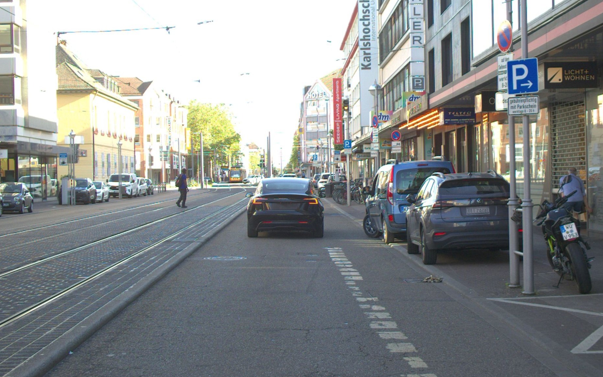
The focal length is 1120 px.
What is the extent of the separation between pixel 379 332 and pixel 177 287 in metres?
4.97

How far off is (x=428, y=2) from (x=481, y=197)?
33.1 metres

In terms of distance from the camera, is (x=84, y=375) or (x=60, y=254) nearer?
(x=84, y=375)

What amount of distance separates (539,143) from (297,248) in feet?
33.5

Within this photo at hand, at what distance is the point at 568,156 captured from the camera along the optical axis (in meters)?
26.8

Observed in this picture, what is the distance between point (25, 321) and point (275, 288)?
461cm

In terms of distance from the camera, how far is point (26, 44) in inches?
2844

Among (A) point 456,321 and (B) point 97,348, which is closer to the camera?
(B) point 97,348

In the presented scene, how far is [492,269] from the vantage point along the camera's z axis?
17.8 meters

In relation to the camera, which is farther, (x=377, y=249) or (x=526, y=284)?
(x=377, y=249)

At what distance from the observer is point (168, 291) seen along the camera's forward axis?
14.8m

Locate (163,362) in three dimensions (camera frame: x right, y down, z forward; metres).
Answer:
(-1.14, 1.42, 9.22)

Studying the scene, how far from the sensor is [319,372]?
8829 millimetres

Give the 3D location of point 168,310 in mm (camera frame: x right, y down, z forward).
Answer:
(-1498, 1359, 12579)

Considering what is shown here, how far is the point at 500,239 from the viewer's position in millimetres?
17765

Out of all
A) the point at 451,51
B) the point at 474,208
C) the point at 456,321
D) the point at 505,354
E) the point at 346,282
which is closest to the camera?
the point at 505,354

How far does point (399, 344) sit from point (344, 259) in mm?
10436

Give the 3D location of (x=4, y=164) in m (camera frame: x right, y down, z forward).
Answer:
(-18.80, -1.51, 70.79)

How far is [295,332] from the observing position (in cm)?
1100

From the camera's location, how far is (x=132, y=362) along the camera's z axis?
932 centimetres

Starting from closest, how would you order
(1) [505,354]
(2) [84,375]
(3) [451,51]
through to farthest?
(2) [84,375] → (1) [505,354] → (3) [451,51]

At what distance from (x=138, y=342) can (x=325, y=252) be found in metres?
12.5

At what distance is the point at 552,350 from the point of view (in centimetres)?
992
